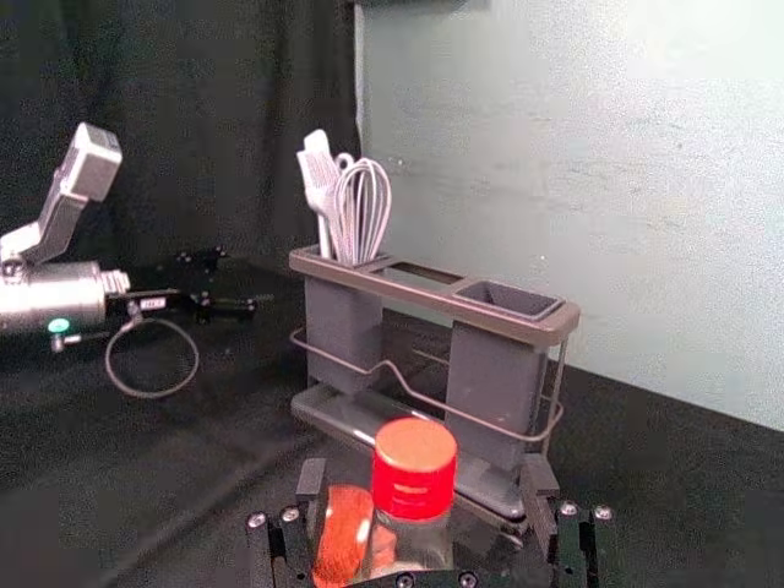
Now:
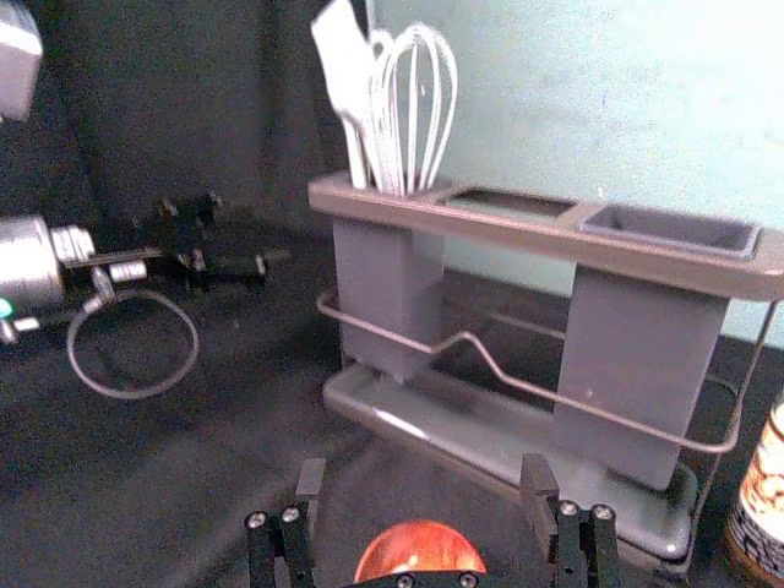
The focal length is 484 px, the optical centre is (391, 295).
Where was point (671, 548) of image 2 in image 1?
[514, 511]
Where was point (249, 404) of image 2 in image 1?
[234, 410]
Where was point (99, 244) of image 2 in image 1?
[134, 282]
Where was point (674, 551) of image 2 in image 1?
[516, 513]
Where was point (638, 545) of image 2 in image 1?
[493, 510]
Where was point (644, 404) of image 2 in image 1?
[495, 412]
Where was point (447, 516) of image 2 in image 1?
[370, 491]
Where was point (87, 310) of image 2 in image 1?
[122, 330]
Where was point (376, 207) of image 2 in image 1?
[334, 272]
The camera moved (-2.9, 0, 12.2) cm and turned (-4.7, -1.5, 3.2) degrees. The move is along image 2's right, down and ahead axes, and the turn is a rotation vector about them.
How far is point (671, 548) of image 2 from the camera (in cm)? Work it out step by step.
Same point in image 1: (514, 511)
Lens distortion: small
Without the rotation = (514, 511) rotated by (4.7, 1.5, -3.2) degrees = (534, 459)
Disparity in x = 534 - 671 = -137 px
Pixels from centre = 534 - 391 = 143 px
Depth = (focal length * move right - pixels from centre * move ahead) / disparity = (484 * (-2.9) - 143 * 12.2) / (-137) = (-1403.6 - 1744.6) / (-137) = -3148.2 / (-137) = 23.0 cm
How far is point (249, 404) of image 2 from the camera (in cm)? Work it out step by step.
Same point in image 1: (234, 410)
Lens distortion: small
Without the rotation = (234, 410) rotated by (4.7, 1.5, -3.2) degrees = (256, 376)
Disparity in y = 376 - 404 = -28 px
Pixels from centre = 376 - 295 = 81 px
Depth = (focal length * move down - pixels from centre * move ahead) / disparity = (484 * 0 - 81 * 12.2) / (-28) = (0 - 988.2) / (-28) = -988.2 / (-28) = 35.3 cm
